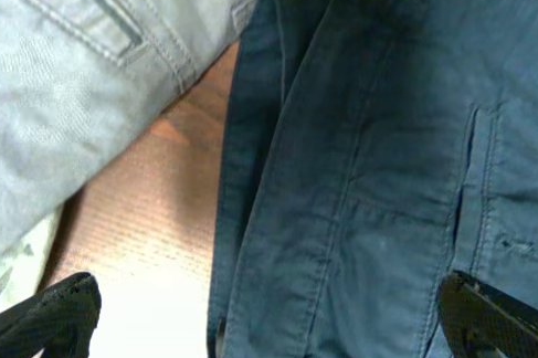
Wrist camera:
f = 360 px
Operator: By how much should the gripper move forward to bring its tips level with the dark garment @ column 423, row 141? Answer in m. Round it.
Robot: 0.13 meters more.
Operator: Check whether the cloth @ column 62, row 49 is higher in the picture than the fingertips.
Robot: Yes.
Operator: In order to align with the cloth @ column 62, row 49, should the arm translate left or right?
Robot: Looks like left.
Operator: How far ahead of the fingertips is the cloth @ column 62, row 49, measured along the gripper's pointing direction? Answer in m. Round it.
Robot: Roughly 0.08 meters ahead of the tips.
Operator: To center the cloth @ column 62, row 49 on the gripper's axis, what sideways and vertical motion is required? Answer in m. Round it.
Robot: Shift 0.09 meters to the left and 0.05 meters up.
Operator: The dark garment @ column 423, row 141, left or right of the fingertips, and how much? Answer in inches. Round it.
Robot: 4 inches to the right, more or less.
